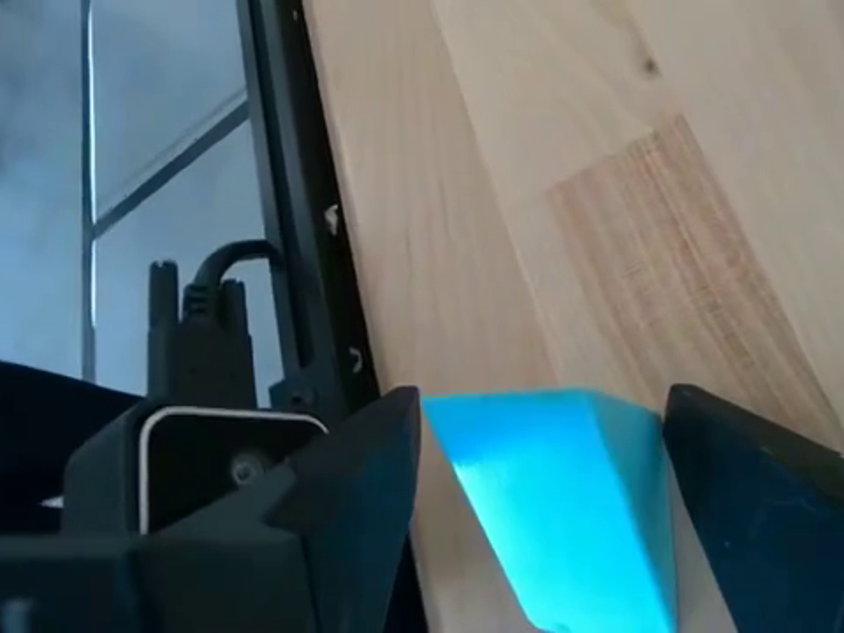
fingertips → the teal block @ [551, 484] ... 2 centimetres.
